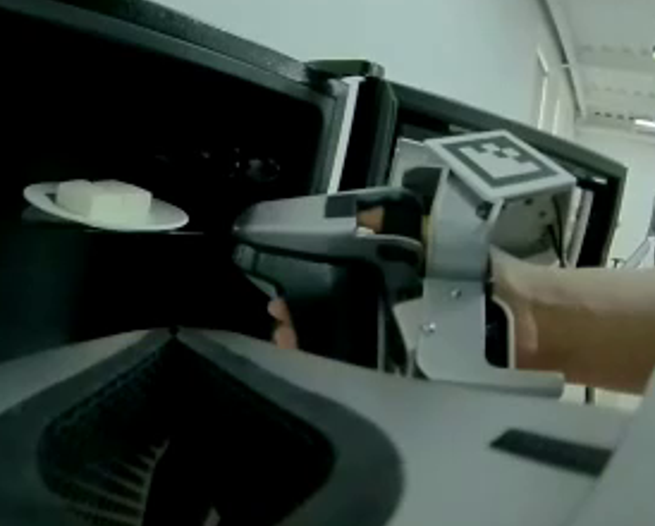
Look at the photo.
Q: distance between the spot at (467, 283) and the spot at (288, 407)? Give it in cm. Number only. 13.3
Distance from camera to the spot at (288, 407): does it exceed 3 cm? yes
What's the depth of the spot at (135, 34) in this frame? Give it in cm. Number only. 16.5
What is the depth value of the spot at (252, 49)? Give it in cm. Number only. 23.0
